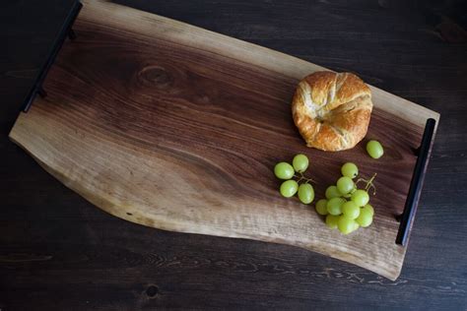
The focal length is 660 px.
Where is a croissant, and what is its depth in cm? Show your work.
Position in the image: (332, 110)
Edges: (315, 72), (349, 148)
Apparent size = √((349 - 315)² + (148 - 72)²) = 83 px
Physical size ≈ 12.3 cm
Distance = focal length × physical size / apparent size = 660 × 12.3 / 83 = 97.8 cm
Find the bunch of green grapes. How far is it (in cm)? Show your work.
Position in the image: (347, 202)
Edges: (342, 232), (354, 163)
Apparent size = √((354 - 342)² + (232 - 163)²) = 70 px
Physical size ≈ 10.0 cm
Distance = focal length × physical size / apparent size = 660 × 10.0 / 70 = 94.3 cm
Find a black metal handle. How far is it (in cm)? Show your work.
Position in the image: (416, 184)
Edges: (401, 244), (432, 119)
Apparent size = √((432 - 401)² + (244 - 119)²) = 129 px
Physical size ≈ 18.6 cm
Distance = focal length × physical size / apparent size = 660 × 18.6 / 129 = 95.2 cm
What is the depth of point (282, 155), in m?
1.003
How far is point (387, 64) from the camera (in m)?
1.177
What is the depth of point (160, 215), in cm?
97.0
